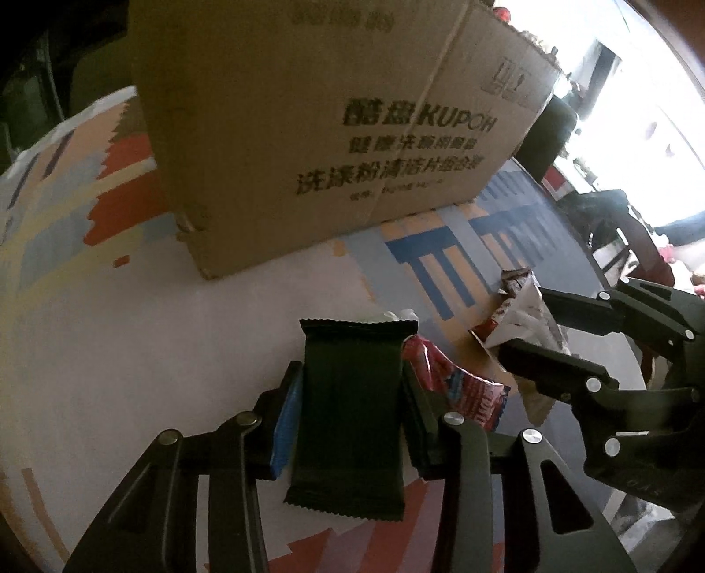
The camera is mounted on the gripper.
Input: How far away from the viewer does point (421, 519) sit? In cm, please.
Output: About 10.6 cm
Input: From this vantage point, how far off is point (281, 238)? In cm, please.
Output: About 13.5 cm
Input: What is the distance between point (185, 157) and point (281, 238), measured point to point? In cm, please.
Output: About 7.3 cm
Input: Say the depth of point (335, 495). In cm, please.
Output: About 8.6 cm
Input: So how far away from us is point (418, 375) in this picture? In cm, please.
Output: About 12.6 cm
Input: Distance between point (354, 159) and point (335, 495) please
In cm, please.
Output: About 14.0 cm
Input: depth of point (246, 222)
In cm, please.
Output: About 10.9 cm
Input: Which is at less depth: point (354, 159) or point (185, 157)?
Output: Point (185, 157)
